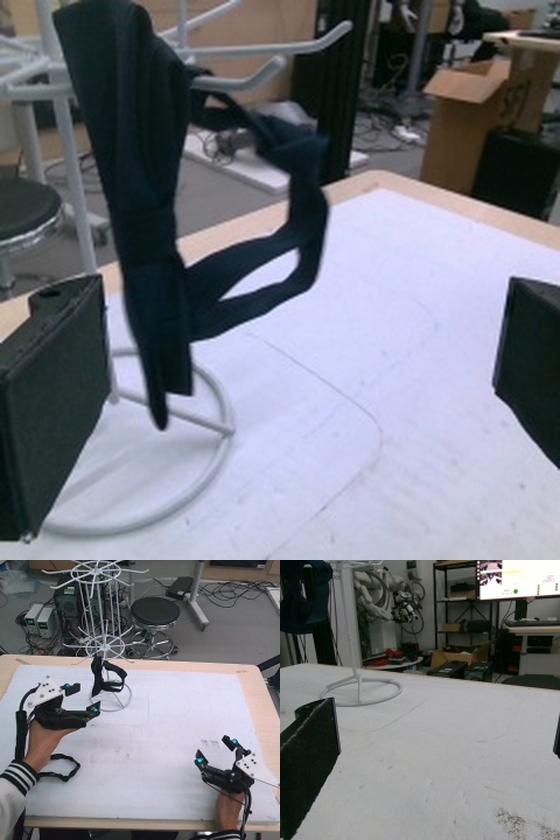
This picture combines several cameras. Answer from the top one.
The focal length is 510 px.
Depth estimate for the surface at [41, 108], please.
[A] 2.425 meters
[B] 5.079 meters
A
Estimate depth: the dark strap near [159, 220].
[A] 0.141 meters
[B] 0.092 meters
A
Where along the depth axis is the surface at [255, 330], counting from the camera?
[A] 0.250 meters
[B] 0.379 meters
B
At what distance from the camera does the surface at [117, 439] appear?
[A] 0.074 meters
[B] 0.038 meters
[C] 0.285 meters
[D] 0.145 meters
C
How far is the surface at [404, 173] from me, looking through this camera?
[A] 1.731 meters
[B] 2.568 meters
B
